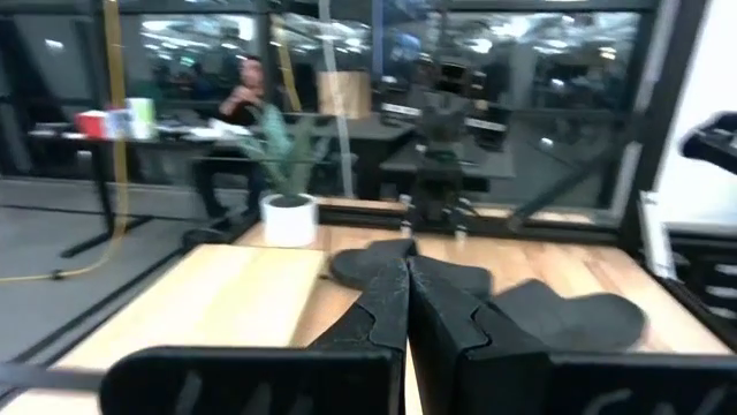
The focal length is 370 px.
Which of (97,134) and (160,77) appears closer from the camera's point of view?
(97,134)

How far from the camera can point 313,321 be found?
0.480 metres

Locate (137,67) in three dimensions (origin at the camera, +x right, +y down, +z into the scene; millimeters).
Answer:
(-2182, -1343, 3442)

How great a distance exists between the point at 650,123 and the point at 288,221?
2.100 ft

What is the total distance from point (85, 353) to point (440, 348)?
1.387ft

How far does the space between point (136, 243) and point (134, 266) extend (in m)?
0.391

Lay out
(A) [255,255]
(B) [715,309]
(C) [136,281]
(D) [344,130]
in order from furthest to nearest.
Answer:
(C) [136,281] > (D) [344,130] > (B) [715,309] > (A) [255,255]

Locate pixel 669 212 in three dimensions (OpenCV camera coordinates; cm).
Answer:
(55.9, 0.2, 69.3)

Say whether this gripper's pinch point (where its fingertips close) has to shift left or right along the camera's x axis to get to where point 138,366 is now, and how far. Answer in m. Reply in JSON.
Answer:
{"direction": "left", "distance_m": 0.032}

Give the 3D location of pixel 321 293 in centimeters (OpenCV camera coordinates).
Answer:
(-7.2, 11.9, 54.3)

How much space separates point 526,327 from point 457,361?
375 millimetres

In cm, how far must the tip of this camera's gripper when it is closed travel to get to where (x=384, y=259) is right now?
41.6

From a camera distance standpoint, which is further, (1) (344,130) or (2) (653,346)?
(1) (344,130)

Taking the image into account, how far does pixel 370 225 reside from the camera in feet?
2.582

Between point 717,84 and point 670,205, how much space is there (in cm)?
21.5

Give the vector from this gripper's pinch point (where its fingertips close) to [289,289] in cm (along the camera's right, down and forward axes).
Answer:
(-11.3, 7.9, 35.9)

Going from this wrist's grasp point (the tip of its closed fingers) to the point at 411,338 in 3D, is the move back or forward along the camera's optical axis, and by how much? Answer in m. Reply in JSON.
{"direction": "back", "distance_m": 0.018}

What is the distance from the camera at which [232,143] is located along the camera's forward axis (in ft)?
7.341

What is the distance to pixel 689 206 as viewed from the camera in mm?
692

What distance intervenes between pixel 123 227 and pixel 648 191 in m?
3.532

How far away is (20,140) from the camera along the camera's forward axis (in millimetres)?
3990

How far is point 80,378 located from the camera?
328mm

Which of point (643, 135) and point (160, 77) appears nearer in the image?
point (643, 135)

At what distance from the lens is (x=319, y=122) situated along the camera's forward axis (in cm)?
117.5

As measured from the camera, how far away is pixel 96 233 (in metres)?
2.971

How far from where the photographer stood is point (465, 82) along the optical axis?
543mm

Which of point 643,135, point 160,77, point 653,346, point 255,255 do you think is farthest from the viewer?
point 160,77
